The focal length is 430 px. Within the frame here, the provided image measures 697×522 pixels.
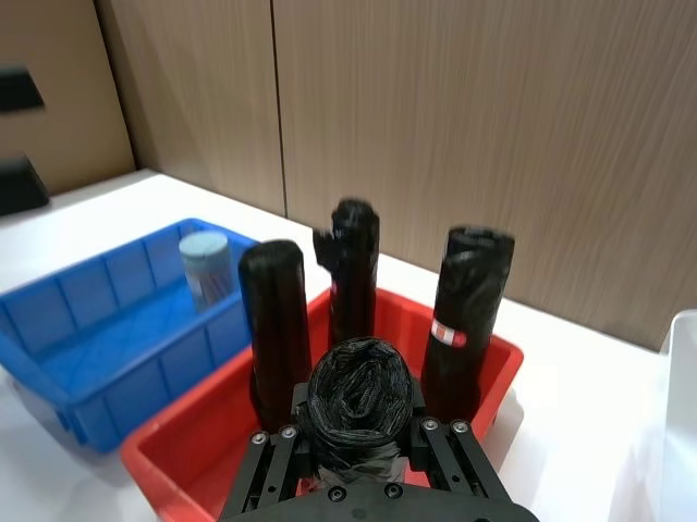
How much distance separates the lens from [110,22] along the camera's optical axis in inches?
28.14

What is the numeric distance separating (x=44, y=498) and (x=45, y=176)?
0.613 metres

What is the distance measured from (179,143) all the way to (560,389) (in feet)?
2.289

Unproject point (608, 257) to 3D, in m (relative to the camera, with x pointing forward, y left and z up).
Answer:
(0.424, -0.261, 0.004)

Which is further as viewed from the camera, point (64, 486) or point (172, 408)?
point (64, 486)

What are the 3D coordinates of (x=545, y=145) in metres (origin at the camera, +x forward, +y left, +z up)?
(0.414, -0.193, 0.113)

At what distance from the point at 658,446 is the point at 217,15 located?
0.659 meters

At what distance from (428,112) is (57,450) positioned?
46.4 cm

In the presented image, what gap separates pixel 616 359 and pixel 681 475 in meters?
0.124

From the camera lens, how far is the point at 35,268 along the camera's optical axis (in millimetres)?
551

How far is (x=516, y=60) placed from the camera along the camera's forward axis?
39.7 centimetres

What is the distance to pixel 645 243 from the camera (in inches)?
15.70

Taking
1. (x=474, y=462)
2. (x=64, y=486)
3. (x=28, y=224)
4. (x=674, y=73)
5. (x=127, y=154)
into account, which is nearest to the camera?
(x=474, y=462)

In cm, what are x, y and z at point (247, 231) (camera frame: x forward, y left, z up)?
(64.8, 14.9, 4.6)

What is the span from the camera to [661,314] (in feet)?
1.368

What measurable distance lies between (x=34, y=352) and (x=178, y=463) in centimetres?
22.7

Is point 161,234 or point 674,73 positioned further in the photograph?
point 161,234

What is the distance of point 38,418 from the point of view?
353mm

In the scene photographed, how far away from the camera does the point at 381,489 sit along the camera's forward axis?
0.106 meters

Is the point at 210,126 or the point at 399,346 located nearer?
the point at 399,346

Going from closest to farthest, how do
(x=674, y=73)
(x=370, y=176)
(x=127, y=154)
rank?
(x=674, y=73), (x=370, y=176), (x=127, y=154)

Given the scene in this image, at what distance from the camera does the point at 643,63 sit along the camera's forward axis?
34.4 cm

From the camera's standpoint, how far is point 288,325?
0.282 metres
